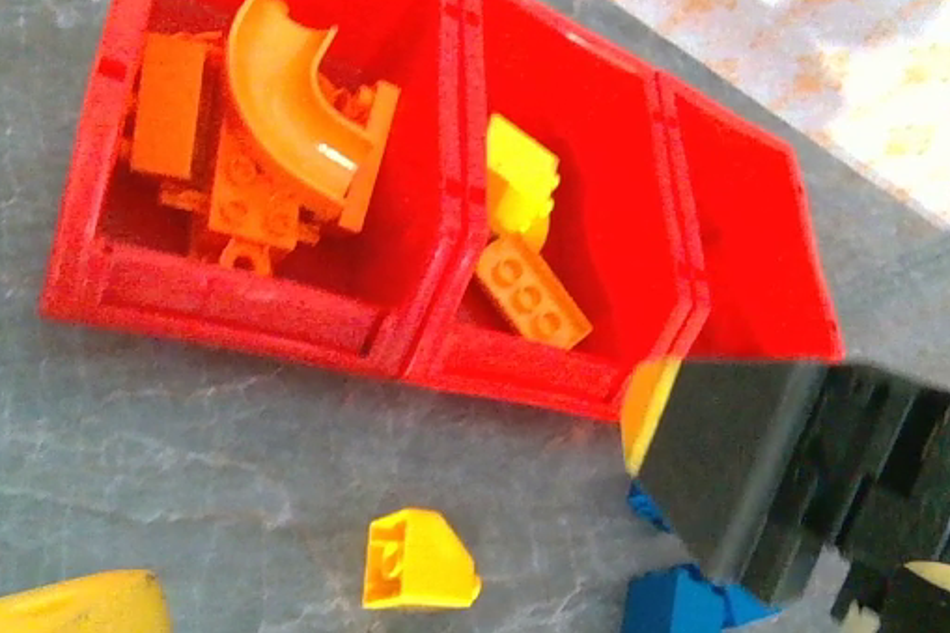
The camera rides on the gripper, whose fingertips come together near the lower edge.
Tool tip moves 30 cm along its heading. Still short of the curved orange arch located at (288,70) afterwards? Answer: No.
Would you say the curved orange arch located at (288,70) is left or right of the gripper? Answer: Hmm, left.
